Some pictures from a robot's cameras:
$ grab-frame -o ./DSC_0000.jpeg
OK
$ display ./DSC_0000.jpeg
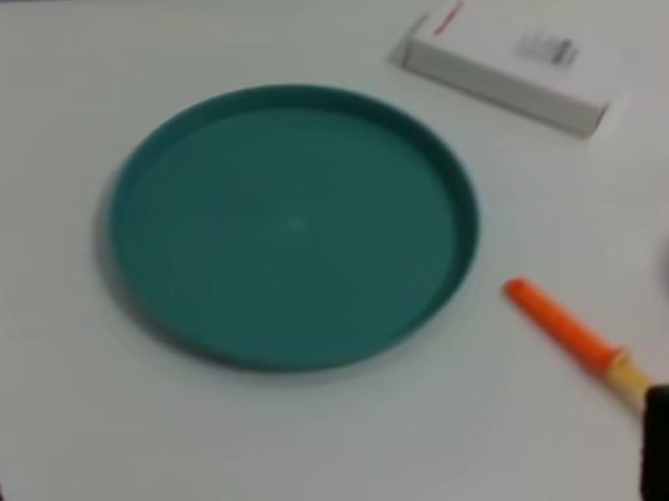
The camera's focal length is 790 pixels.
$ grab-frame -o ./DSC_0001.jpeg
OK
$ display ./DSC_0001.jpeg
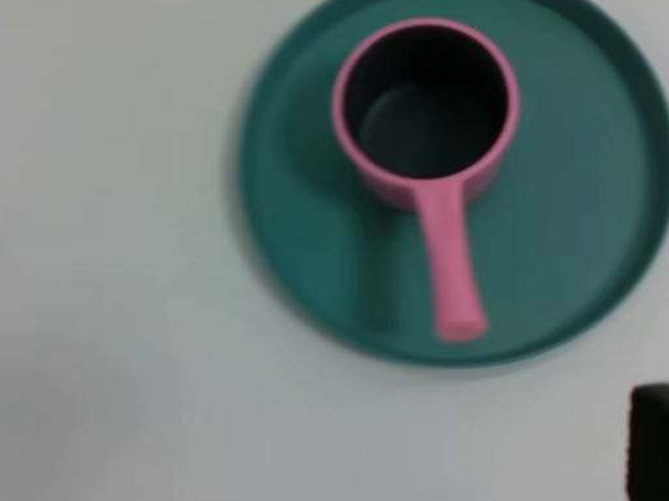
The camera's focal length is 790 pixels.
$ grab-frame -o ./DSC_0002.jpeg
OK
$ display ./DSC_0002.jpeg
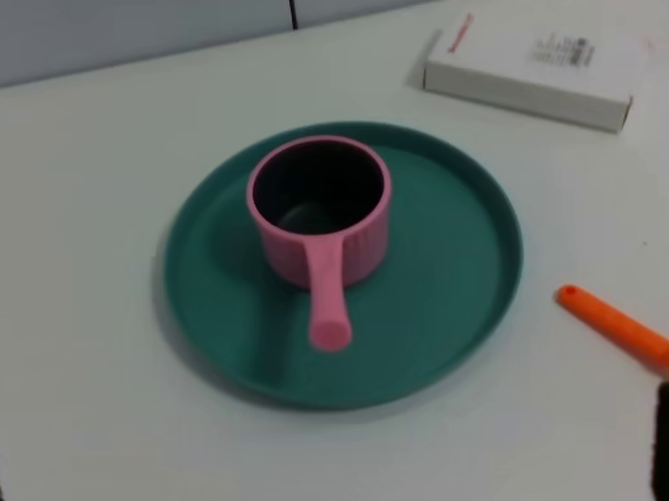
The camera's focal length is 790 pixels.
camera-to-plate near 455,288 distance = 19.5 inches
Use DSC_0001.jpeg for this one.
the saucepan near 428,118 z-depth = 17.5 inches
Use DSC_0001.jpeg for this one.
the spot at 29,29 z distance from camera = 20.0 inches
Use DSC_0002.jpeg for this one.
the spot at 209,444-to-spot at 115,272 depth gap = 3.4 inches
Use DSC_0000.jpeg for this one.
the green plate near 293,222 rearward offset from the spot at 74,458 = 4.2 inches
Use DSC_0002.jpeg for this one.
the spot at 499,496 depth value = 16.2 inches
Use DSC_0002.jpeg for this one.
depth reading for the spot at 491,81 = 23.5 inches
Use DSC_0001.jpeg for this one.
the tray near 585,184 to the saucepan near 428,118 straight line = 3.6 inches
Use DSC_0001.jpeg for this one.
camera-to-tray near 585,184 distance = 16.6 inches
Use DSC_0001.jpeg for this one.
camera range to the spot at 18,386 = 17.8 inches
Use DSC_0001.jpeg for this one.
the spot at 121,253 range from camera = 18.2 inches
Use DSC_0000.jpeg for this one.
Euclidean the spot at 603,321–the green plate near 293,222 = 7.8 inches
